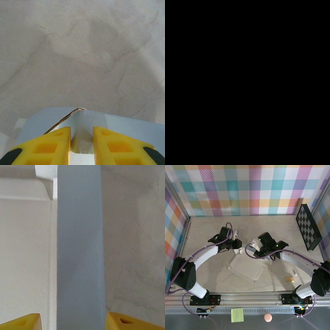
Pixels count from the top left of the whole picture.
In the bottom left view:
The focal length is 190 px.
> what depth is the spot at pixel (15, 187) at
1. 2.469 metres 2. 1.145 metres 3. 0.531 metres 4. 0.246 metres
4
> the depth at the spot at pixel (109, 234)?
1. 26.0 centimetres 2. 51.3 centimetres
1
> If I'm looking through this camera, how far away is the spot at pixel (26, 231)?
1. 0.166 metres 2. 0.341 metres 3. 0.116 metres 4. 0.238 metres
4
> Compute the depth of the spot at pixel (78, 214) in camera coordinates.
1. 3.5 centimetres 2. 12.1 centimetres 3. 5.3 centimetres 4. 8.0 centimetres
2
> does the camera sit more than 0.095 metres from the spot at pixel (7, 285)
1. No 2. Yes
2
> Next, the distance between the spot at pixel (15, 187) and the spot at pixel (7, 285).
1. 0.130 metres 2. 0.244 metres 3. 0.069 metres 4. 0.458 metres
1
